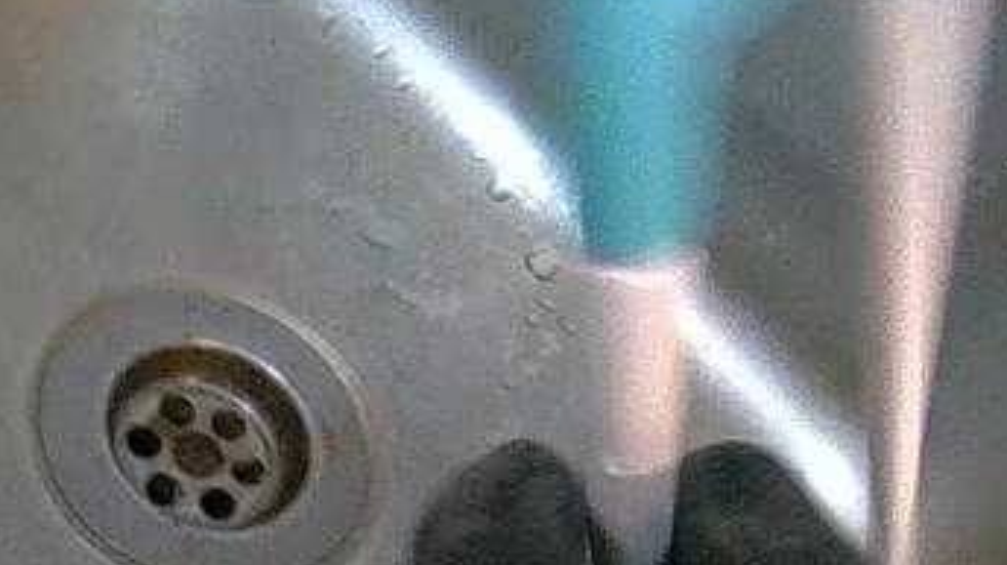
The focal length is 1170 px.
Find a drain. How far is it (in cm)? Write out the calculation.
Location: (194, 420)
Opposite edges: (42, 439), (364, 439)
Apparent span = 364 - 42 = 322 px
Actual span ≈ 7.8 cm
Distance from the camera = focal length * actual span / apparent span = 1170 * 7.8 / 322 = 28.3 cm
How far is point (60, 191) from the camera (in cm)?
28.3
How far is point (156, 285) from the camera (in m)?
0.288
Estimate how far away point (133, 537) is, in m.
0.261
